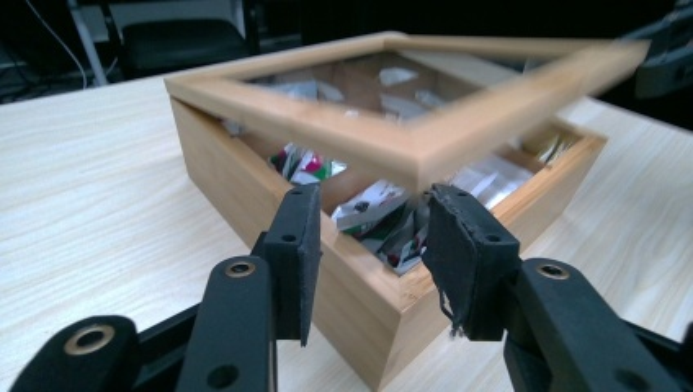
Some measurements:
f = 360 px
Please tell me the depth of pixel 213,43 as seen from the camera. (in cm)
Around 119cm.
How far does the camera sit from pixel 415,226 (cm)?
Pixel 415,226 sits about 17cm away.
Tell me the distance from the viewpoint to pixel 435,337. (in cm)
Pixel 435,337 sits about 20cm away.
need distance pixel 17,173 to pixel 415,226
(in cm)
My estimate is 33cm.
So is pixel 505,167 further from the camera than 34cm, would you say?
no
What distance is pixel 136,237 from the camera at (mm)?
Approximately 248mm.
